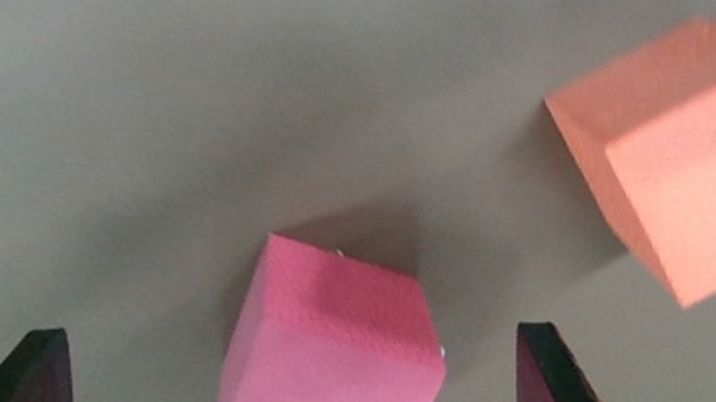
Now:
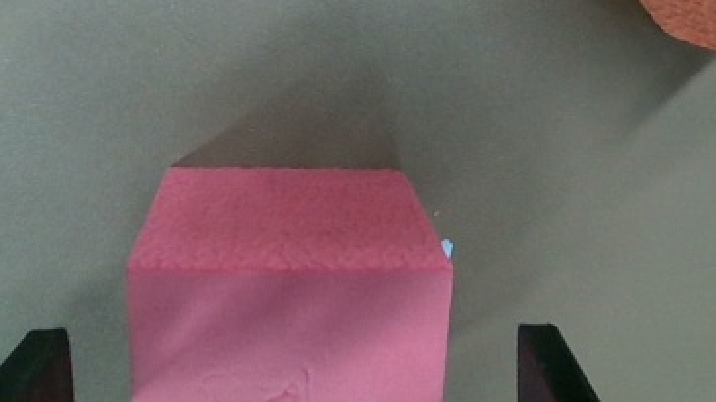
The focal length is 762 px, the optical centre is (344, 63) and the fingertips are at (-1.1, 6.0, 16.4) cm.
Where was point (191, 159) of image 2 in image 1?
[286, 232]
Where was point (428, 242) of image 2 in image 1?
[433, 347]
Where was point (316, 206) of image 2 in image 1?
[366, 299]
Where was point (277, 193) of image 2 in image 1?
[341, 278]
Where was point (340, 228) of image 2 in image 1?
[381, 321]
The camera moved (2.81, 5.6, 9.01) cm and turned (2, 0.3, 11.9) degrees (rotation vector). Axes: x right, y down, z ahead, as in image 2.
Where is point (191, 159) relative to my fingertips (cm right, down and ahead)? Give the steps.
Same point in image 1: (286, 232)
Lens distortion: small
Without the rotation = (286, 232) rotated by (-2, -0.3, -11.9) degrees = (321, 269)
Parallax in x = 321 - 191 = 130 px
Pixels from centre = 321 - 344 = -23 px
Depth = (focal length · move right - pixels from centre · move ahead) / parallax = (762 · 2.81 - (-23) · 9.01) / 130 = (2141.22 - (-207.23)) / 130 = 2348.45 / 130 = 18.1 cm
Right of the camera = (x - centre x) · depth / focal length = (191 - 344) · 18.1 / 762 = -3.6 cm
Down from the camera = (y - centre y) · depth / focal length = (159 - 63) · 18.1 / 762 = 2.3 cm
Offset = (right, down, depth) - fingertips = (-3.6, 2.3, 18.1) - (-1.1, 6.0, 16.4) = (-2.5, -3.7, 1.7) cm
Between the fingers? no
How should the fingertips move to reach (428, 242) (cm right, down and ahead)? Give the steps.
Same point in image 1: (433, 347)
Lens distortion: small
Without the rotation = (433, 347) rotated by (-2, -0.3, -11.9) degrees = (490, 353)
Parallax in y = 353 - 242 = 111 px
Pixels from centre = 353 - 63 = 290 px
Depth = (focal length · move down - pixels from centre · move ahead) / parallax = (762 · 5.6 - 290 · 9.01) / 111 = (4267.2 - 2612.9) / 111 = 1654.3 / 111 = 14.9 cm
Right of the camera = (x - centre x) · depth / focal length = (428 - 344) · 14.9 / 762 = 1.6 cm
Down from the camera = (y - centre y) · depth / focal length = (242 - 63) · 14.9 / 762 = 3.5 cm
Offset = (right, down, depth) - fingertips = (1.6, 3.5, 14.9) - (-1.1, 6.0, 16.4) = (2.7, -2.5, -1.5) cm
Between the fingers? no
